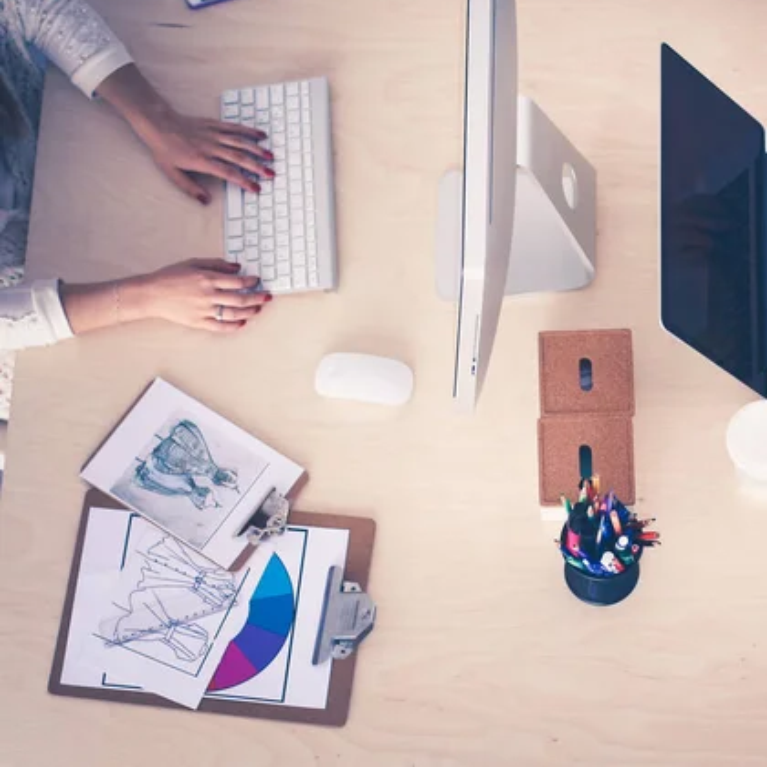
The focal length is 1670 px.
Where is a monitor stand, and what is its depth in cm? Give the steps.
Location: (534, 214)
Endpoints: (453, 302), (570, 143)
Apparent size = √((570 - 453)² + (302 - 143)²) = 197 px
True size ≈ 24.9 cm
Depth = focal length · true size / apparent size = 1670 · 24.9 / 197 = 211.1 cm
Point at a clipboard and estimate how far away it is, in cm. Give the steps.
Location: (220, 705)
Endpoints: (59, 640), (366, 588)
Apparent size = √((366 - 59)² + (640 - 588)²) = 311 px
True size ≈ 37.9 cm
Depth = focal length · true size / apparent size = 1670 · 37.9 / 311 = 203.5 cm
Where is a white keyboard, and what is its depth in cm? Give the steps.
Location: (293, 192)
Endpoints: (285, 83), (285, 291)
Apparent size = 291 - 83 = 208 px
True size ≈ 27.5 cm
Depth = focal length · true size / apparent size = 1670 · 27.5 / 208 = 220.8 cm
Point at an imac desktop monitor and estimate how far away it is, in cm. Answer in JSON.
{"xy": [503, 159], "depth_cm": 180.3}
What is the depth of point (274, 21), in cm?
229.9
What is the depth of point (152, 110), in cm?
221.7
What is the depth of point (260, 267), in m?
2.182
